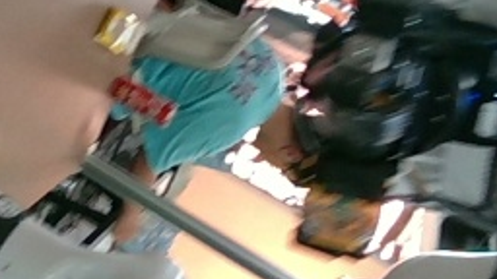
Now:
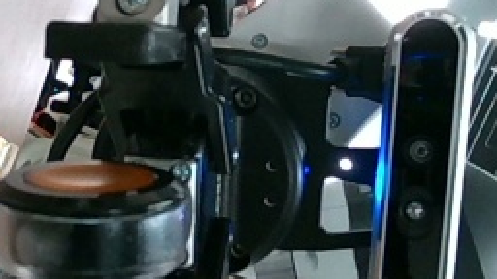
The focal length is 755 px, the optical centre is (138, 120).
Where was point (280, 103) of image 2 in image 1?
moved
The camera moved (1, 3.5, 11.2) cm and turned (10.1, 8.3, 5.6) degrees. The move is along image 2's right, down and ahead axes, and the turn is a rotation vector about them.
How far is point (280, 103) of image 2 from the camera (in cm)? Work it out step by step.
In image 1: it moved, so can't triangulate
Depth by eye ≈ 24.8 cm
